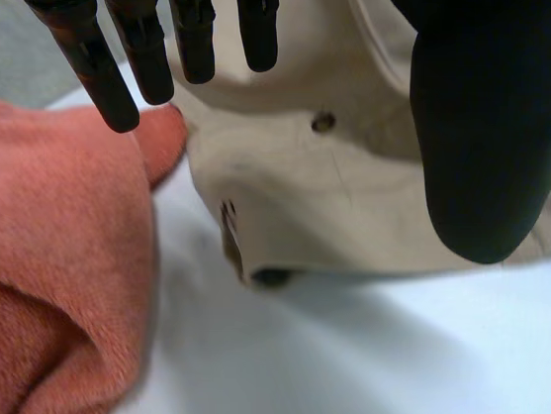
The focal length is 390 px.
Which one's further back, point x=56, y=86 or the orange towel located at x=40, y=258? Answer in a sentence.
It would be point x=56, y=86.

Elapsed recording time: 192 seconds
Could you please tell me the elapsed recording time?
192 seconds

Of the two, point x=206, y=304 and point x=108, y=341, which one is farther back? Answer in a sentence.
Point x=206, y=304 is the farther one.

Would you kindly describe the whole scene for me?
A fuzzy orange-red cloth lies on the left of a smooth white surface, and a beige fabric item with a dark round fastener-like detail is beside it. Several black robotic fingers come in from the top of the view, with a larger dark one on the right. The image is somewhat blurry, and a grey area is visible in the upper left corner.

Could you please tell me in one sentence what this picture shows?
It shows a beige piece of fabric and a fuzzy orange-red cloth on a white surface, with black robotic fingers reaching in from the top.

